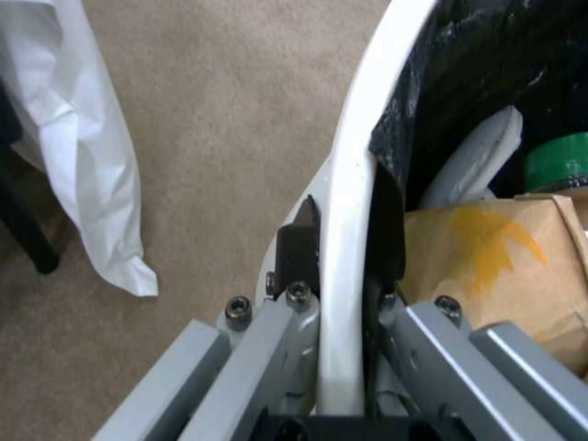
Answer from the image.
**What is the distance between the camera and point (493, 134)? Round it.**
approximately 7 inches

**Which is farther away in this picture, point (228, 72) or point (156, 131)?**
point (228, 72)

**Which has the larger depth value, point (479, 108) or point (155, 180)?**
point (155, 180)

